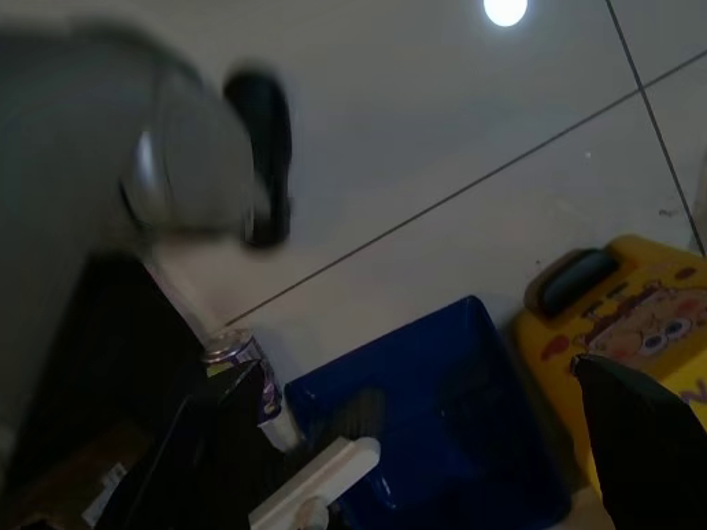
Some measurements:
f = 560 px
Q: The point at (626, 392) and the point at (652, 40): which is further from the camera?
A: the point at (652, 40)
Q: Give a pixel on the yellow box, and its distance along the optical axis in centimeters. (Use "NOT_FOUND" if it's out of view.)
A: (674, 325), 44 centimeters
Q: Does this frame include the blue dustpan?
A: yes
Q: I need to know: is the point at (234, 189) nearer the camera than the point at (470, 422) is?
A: yes
